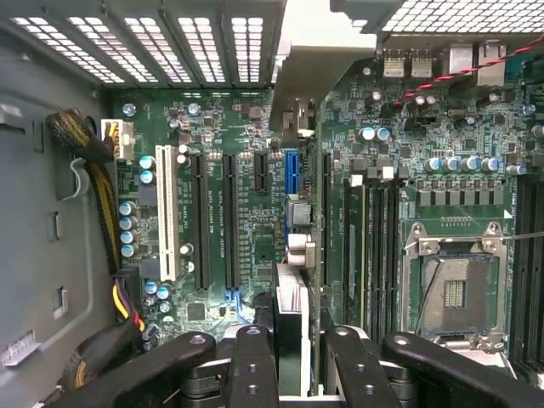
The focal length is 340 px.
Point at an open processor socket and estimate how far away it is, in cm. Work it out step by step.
Location: (455, 290)
Opposite edges: (402, 284), (506, 286)
Size in the image = sqrt((506 - 402)^2 + (286 - 284)^2) = 104 px
True size: about 7.7 cm
Depth = focal length * true size / size in the image = 340 * 7.7 / 104 = 25.2 cm
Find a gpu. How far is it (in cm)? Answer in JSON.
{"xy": [291, 326], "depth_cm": 11.7}
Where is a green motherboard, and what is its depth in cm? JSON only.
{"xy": [247, 221], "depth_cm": 22.5}
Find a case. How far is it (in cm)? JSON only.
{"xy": [171, 43], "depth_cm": 14.6}
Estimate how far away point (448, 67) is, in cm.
19.9
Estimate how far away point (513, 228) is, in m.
0.24
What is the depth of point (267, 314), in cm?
12.9
